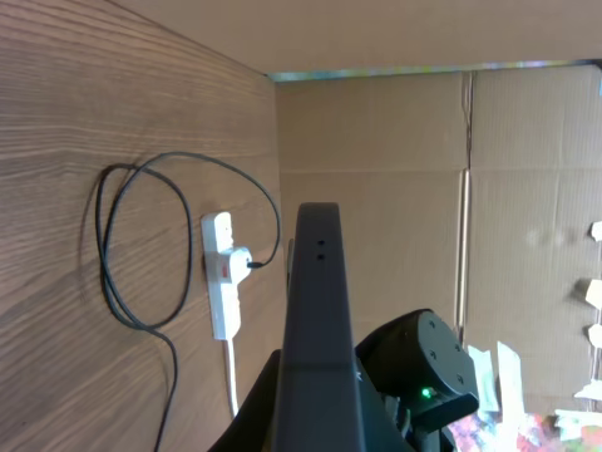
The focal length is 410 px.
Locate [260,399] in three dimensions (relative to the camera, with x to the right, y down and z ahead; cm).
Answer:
(-0.7, 2.9, 6.9)

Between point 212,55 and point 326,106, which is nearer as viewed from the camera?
point 212,55

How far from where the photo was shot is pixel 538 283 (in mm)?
893

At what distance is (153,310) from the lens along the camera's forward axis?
1.684ft

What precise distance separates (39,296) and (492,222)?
847 mm

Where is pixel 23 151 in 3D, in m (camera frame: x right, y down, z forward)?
(-0.228, -0.061, 0.344)

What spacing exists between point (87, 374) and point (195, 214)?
0.874 ft

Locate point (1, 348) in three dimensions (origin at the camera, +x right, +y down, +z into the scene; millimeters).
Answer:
(-232, 95, 326)

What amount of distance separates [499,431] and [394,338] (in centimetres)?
96.0

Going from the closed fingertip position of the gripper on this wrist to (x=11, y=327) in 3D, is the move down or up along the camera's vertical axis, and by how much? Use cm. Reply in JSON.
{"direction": "down", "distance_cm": 4.7}

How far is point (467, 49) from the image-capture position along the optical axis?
0.690 m

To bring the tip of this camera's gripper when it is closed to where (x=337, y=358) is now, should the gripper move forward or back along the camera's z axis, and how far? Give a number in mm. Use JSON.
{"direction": "back", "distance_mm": 20}

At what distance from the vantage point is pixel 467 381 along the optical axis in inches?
9.97

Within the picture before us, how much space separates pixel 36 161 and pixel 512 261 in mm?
900

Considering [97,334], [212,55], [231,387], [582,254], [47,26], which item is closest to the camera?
[47,26]

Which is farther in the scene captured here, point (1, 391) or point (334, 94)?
point (334, 94)

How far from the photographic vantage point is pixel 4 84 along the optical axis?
0.328 metres

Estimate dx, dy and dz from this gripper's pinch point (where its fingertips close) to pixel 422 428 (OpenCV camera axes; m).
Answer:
(0.077, 0.101, 0.171)

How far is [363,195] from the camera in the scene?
3.137 feet

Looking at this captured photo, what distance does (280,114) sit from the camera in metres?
0.969

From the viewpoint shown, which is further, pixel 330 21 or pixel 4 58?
pixel 330 21

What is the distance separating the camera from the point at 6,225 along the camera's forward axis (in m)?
0.330

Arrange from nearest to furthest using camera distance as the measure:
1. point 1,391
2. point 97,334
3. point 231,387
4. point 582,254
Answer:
point 1,391 → point 97,334 → point 231,387 → point 582,254

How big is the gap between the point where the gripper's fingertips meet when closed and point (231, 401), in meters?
0.705

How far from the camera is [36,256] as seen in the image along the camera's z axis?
35.5 centimetres

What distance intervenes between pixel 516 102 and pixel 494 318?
489mm

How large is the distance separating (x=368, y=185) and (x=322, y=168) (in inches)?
4.48
